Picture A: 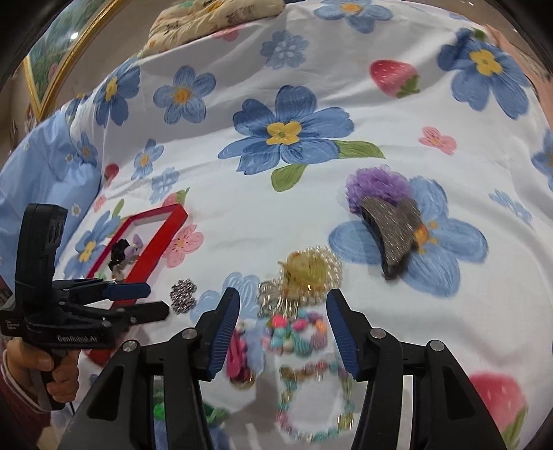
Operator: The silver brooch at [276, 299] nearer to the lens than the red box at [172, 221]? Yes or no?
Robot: Yes
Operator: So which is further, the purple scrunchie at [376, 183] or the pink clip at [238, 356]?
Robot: The purple scrunchie
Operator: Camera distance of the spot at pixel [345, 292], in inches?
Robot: About 6.8 inches
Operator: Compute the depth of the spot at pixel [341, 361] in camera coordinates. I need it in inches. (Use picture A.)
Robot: About 5.4 inches
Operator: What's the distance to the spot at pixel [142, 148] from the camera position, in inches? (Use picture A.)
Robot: About 20.6 inches
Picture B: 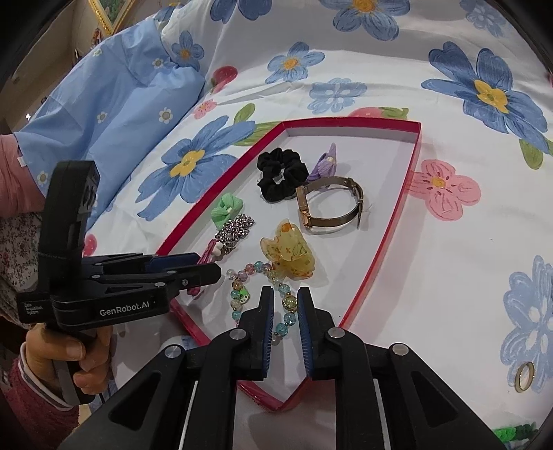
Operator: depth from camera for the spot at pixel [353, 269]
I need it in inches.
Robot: About 5.7 inches
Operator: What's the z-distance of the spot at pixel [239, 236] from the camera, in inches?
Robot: About 8.4 inches
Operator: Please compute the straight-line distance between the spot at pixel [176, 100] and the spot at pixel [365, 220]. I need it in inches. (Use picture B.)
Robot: About 25.0 inches
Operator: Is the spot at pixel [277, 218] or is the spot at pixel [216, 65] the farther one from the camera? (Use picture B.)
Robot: The spot at pixel [216, 65]
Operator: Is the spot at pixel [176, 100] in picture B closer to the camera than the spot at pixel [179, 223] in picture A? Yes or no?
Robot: No
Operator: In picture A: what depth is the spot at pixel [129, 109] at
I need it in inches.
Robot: About 16.7 inches
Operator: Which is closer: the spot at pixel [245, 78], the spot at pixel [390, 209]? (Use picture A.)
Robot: The spot at pixel [390, 209]
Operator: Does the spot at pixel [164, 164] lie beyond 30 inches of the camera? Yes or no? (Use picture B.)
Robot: No
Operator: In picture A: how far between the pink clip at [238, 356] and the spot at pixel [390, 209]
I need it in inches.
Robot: About 7.6 inches
